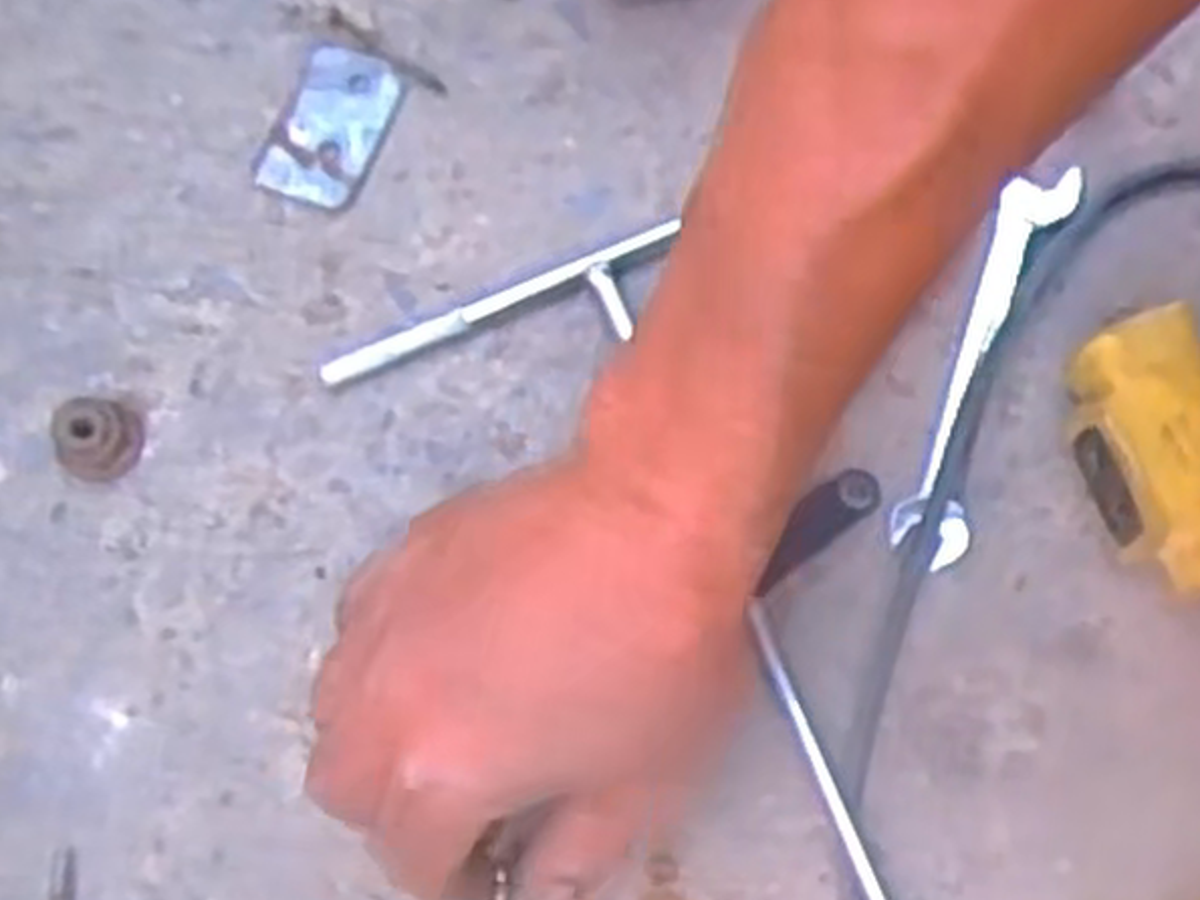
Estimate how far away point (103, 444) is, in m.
0.48
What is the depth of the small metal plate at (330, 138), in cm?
51.1
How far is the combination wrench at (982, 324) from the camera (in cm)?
49.6
